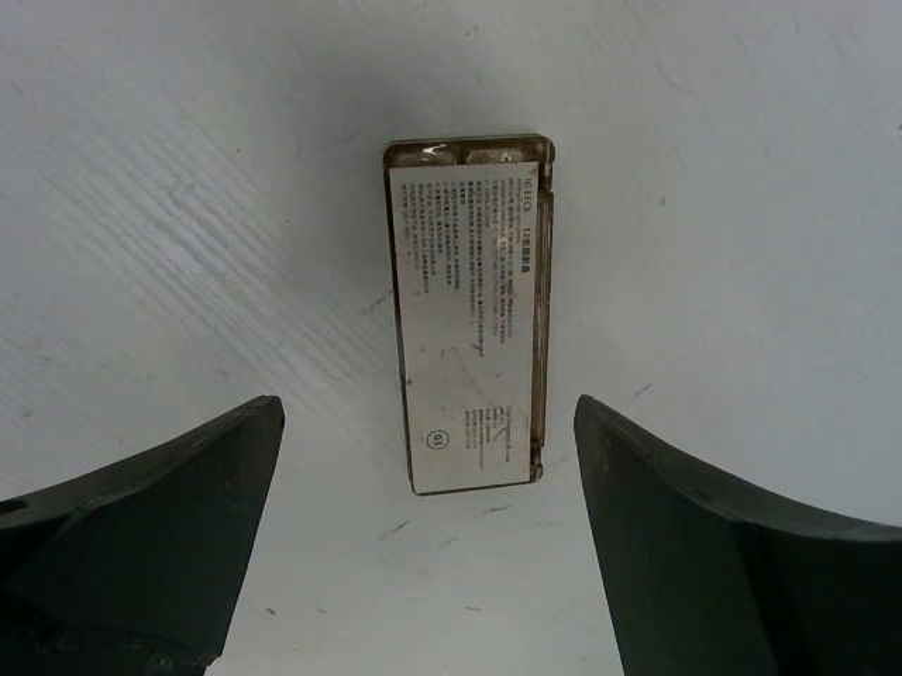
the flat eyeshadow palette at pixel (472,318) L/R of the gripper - right
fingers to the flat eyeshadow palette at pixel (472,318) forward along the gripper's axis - 4 cm
